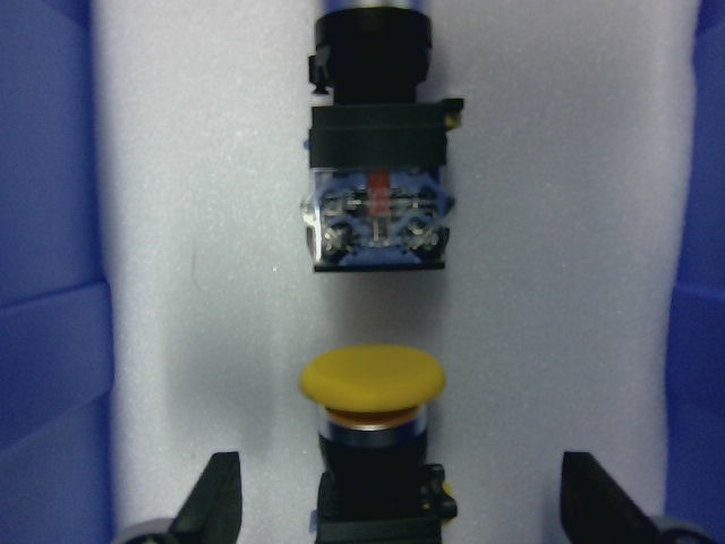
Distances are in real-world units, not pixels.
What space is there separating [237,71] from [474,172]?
0.081m

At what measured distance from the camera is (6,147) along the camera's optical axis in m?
0.133

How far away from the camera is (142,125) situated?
168 millimetres

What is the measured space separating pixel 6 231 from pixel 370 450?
0.109 m

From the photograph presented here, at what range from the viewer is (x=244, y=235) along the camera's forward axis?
17.0cm

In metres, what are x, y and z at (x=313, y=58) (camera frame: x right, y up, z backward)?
(-0.016, 0.059, -0.146)

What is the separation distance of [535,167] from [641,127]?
37 millimetres

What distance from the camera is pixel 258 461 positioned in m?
0.182

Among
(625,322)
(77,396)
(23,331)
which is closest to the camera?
(23,331)

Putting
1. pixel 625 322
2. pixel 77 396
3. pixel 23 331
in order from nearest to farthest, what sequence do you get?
pixel 23 331 < pixel 77 396 < pixel 625 322

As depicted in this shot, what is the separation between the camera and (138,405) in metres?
0.180

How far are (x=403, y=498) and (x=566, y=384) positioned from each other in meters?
0.071

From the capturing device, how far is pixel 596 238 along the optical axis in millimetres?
173

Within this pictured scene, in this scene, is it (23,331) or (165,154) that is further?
(165,154)

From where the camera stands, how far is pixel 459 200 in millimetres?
169

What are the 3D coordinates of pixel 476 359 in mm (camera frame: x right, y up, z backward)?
(35, -29, -178)

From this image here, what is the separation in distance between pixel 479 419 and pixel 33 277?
0.143 metres

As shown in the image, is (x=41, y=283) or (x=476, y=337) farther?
(x=476, y=337)

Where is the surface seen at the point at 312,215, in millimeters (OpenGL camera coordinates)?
(-16, 15, -141)

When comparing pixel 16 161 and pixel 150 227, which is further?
pixel 150 227

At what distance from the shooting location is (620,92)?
167mm

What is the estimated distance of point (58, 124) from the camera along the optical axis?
0.152 m

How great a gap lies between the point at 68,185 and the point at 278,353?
81 millimetres
